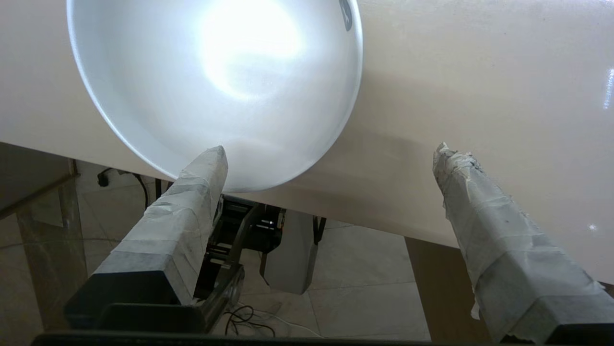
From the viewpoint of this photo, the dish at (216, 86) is 17.2 centimeters away.
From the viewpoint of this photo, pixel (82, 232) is 154.0 centimeters away.
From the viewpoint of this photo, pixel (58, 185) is 126.2 centimeters away.
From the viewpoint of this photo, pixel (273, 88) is 17.3 centimeters away.
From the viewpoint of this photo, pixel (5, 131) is 21.5 centimeters away.
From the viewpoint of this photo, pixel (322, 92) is 15.9 centimeters away.
